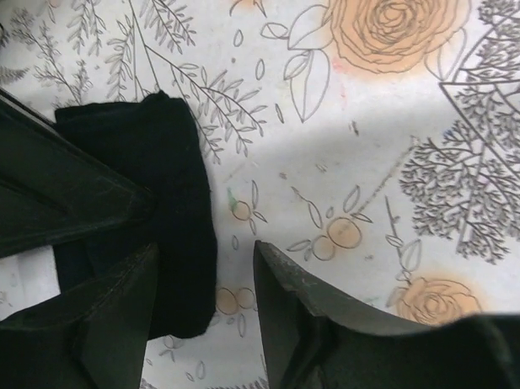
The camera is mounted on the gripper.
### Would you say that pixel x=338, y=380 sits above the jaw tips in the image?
No.

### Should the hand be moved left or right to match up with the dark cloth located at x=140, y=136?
The dark cloth located at x=140, y=136? left.

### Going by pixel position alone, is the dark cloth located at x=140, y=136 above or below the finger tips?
The dark cloth located at x=140, y=136 appears above the finger tips in the shot.

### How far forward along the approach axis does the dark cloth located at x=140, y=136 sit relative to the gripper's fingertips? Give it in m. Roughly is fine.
Estimated 0.04 meters.

